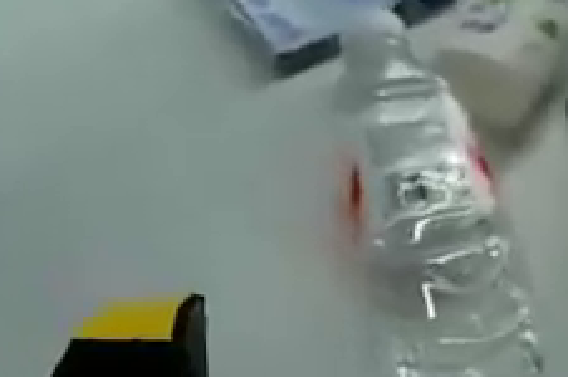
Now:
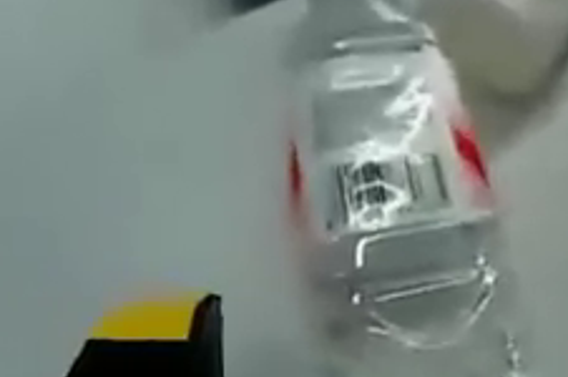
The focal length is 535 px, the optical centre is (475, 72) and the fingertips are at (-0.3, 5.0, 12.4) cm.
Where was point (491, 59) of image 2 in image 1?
[487, 103]
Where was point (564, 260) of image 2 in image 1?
[555, 255]
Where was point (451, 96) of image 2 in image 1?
[463, 126]
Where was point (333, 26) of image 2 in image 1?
[369, 80]
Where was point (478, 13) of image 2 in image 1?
[477, 67]
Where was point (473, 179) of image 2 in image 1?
[487, 184]
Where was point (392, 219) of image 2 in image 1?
[433, 208]
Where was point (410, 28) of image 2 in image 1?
[428, 80]
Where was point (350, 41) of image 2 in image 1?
[387, 90]
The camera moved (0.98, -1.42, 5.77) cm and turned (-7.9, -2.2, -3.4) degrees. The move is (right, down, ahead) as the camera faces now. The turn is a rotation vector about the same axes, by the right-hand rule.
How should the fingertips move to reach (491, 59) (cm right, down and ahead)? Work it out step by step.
Match in image 1: (487, 103)
Lens distortion: small
Corrected for the turn = (487, 103) rotated by (7.9, 2.2, 3.4) degrees = (508, 30)
Parallax in y = 30 - 59 = -29 px
Pixels from centre = 30 - 72 = -42 px
Depth = (focal length * move down - pixels from centre * move ahead) / parallax = (535 * (-1.42) - (-42) * 5.77) / (-29) = (-759.7 - (-242.34)) / (-29) = -517.36 / (-29) = 17.8 cm
Right of the camera = (x - centre x) * depth / focal length = (491 - 475) * 17.8 / 535 = 0.5 cm
Down from the camera = (y - centre y) * depth / focal length = (59 - 72) * 17.8 / 535 = -0.4 cm
From the fingertips = (right, down, depth) - fingertips = (0.5, -0.4, 17.8) - (-0.3, 5.0, 12.4) = (0.8, -5.4, 5.4) cm
Between the fingers? no
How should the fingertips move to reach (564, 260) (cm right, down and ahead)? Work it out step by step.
Match in image 1: (555, 255)
Lens distortion: small
Corrected for the turn = (555, 255) rotated by (7.9, 2.2, 3.4) degrees = (564, 182)
Parallax in y = 182 - 260 = -78 px
Pixels from centre = 182 - 72 = 110 px
Depth = (focal length * move down - pixels from centre * move ahead) / parallax = (535 * (-1.42) - 110 * 5.77) / (-78) = (-759.7 - 634.7) / (-78) = -1394.4 / (-78) = 17.9 cm
Right of the camera ≈ 3.1 cm
Down from the camera ≈ 6.6 cm
From the fingertips = (right, down, depth) - fingertips = (3.1, 6.6, 17.9) - (-0.3, 5.0, 12.4) = (3.4, 1.6, 5.5) cm
Between the fingers? no
